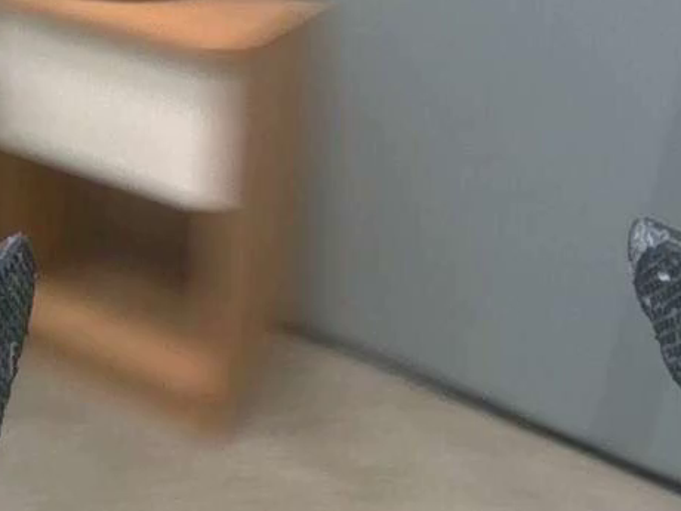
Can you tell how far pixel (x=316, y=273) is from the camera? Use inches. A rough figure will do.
42 inches

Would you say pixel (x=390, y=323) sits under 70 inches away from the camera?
Yep

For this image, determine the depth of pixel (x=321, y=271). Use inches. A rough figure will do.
42 inches

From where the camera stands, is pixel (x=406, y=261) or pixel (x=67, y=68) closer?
Pixel (x=67, y=68)

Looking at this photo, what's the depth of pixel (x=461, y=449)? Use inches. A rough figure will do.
42 inches

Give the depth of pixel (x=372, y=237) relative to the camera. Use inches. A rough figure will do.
40 inches

